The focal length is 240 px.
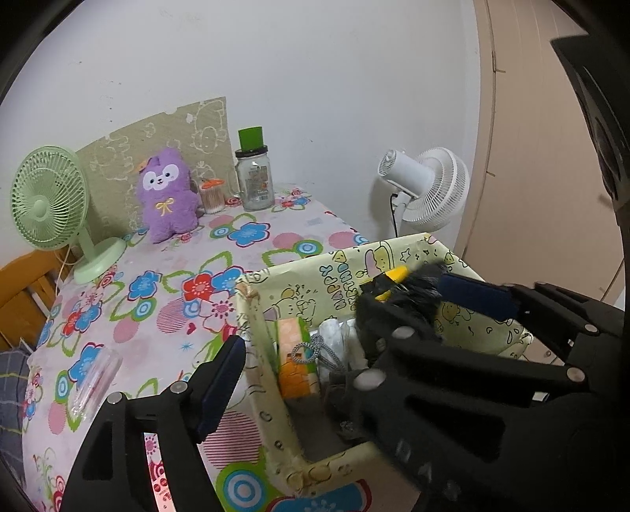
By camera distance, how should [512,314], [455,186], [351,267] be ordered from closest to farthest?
[512,314]
[351,267]
[455,186]

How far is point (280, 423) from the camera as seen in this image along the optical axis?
0.360 feet

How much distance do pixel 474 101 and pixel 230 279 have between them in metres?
1.218

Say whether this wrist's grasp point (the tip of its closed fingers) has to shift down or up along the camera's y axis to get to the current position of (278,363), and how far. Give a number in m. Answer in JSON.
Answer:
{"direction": "down", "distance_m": 0.032}

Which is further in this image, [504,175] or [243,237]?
[504,175]

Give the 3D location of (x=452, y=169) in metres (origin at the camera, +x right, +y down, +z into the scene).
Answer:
(0.380, -0.296, 0.559)

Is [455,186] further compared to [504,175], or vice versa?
[504,175]

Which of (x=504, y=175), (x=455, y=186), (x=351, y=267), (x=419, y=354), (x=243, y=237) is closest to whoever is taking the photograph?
(x=419, y=354)

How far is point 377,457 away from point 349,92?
78.7 cm

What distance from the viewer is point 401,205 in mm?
691

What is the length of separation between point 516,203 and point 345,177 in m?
0.764

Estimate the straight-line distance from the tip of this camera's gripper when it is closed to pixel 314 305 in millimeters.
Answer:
93

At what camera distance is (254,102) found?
490 mm

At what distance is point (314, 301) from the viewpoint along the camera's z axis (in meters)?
0.221

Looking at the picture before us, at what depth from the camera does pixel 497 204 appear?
0.848 meters

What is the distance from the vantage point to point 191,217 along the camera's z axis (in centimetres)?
47.0

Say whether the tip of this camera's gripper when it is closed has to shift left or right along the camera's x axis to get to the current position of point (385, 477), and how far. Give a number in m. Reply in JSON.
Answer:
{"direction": "right", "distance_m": 0.033}

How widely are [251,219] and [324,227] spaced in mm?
163

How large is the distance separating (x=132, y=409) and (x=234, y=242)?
38.4cm

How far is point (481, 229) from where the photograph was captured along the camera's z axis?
986mm

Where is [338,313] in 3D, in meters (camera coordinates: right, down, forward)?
(0.021, 0.038, 0.239)

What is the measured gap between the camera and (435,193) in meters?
0.613

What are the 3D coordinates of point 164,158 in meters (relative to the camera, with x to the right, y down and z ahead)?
(-0.360, -0.274, 0.440)

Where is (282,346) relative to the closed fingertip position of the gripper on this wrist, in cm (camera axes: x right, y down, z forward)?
(-2.6, 2.0, 4.9)

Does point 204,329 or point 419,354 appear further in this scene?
point 204,329

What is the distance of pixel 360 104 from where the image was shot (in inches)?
23.59

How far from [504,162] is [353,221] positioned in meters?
0.752
